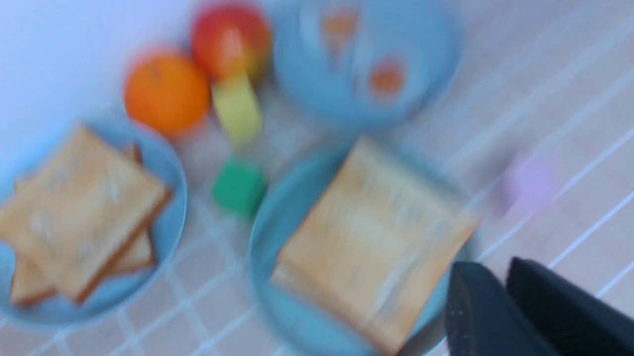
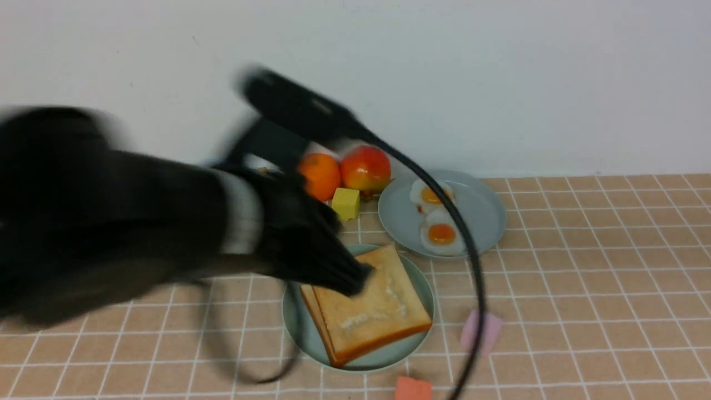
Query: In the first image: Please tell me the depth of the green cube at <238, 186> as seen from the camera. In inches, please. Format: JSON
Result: {"result_in": 14.0}
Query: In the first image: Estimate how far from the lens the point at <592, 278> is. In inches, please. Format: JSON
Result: {"result_in": 13.8}
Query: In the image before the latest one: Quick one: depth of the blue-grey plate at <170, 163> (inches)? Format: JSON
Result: {"result_in": 15.6}
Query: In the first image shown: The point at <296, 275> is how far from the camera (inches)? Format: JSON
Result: {"result_in": 12.5}
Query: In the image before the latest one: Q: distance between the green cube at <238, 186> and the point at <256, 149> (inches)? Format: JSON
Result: {"result_in": 2.6}
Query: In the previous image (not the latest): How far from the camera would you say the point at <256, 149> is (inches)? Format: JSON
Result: {"result_in": 16.3}
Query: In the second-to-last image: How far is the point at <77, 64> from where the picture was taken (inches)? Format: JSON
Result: {"result_in": 15.3}
